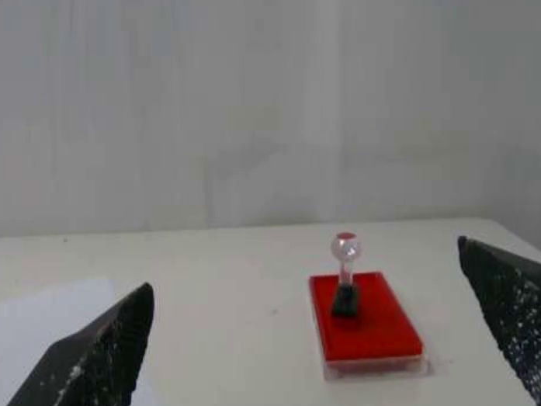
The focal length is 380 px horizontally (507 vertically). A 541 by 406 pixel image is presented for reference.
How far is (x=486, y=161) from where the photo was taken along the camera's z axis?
1.969 feet

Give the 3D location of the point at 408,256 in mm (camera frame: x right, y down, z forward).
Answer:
(189, 55, 505)

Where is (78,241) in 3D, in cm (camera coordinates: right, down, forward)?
(-30.2, 4.6, 60.3)

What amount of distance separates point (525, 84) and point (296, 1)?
371mm

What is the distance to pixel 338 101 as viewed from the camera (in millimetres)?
584

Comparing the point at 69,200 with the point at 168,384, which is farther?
the point at 69,200

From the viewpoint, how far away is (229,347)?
0.358 m

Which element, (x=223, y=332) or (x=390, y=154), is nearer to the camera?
(x=223, y=332)

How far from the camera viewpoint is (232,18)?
562 millimetres

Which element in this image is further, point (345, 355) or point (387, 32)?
point (387, 32)

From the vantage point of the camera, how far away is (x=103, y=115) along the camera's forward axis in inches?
23.22

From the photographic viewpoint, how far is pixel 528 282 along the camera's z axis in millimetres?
88

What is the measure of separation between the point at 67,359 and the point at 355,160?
1.815ft

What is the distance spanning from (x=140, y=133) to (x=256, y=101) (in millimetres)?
185

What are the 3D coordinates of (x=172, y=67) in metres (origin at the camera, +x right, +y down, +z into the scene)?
(-0.147, -0.153, 0.576)

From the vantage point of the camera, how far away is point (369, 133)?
1.946 ft

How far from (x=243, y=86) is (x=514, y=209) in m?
0.474

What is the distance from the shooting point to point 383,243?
0.550 m

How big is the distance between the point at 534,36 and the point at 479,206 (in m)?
0.210

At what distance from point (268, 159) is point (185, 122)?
135mm

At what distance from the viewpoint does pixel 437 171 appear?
1.982 feet
